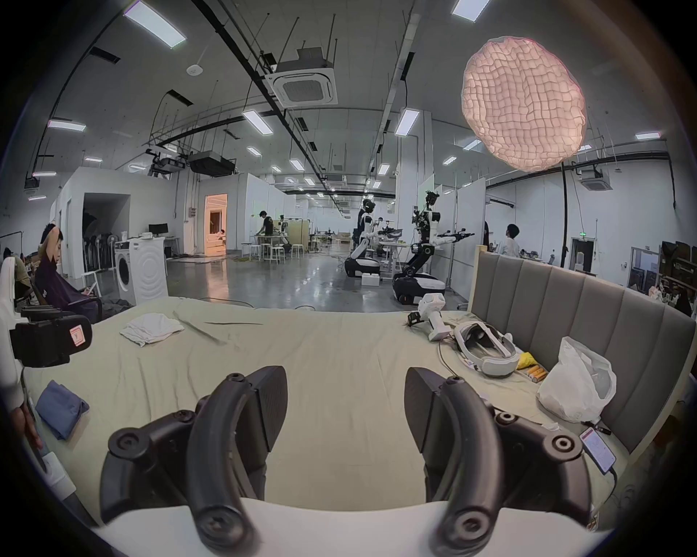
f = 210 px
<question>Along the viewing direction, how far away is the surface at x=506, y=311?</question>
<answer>Roughly 2.4 ft</answer>
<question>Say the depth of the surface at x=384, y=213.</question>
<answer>Roughly 22.6 ft</answer>
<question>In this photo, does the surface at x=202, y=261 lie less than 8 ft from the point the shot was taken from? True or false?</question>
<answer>False</answer>
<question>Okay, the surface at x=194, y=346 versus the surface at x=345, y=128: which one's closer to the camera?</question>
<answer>The surface at x=194, y=346</answer>
